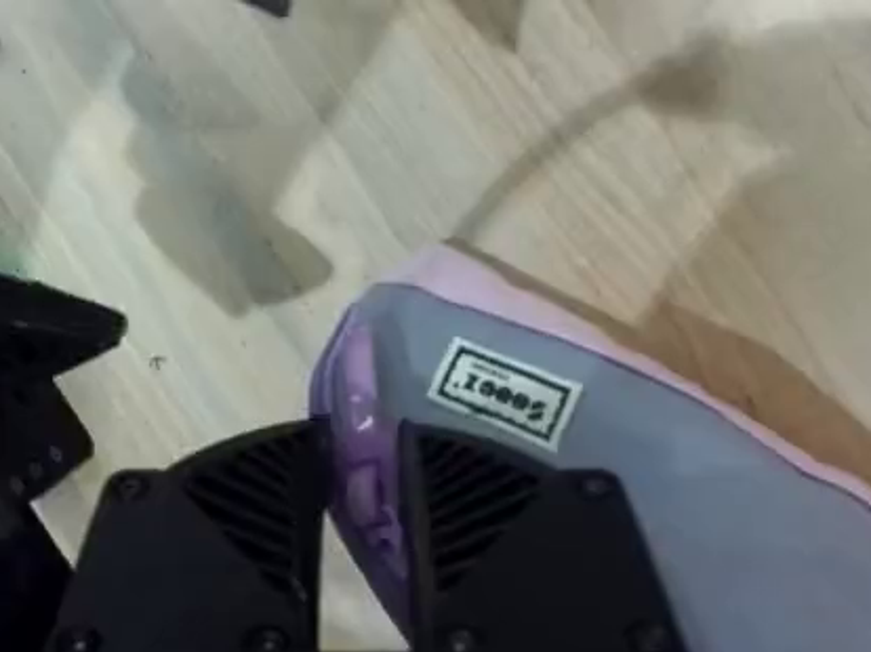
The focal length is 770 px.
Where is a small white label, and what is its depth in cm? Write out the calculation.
Position in the image: (489, 388)
Edges: (440, 365), (568, 419)
Apparent size = √((568 − 440)² + (419 − 365)²) = 139 px
Actual size ≈ 4.0 cm
Depth = focal length × actual size ÷ apparent size = 770 × 4.0 ÷ 139 = 22.2 cm
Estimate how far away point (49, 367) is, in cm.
20.0
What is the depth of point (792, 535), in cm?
20.6
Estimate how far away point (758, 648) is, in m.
0.199
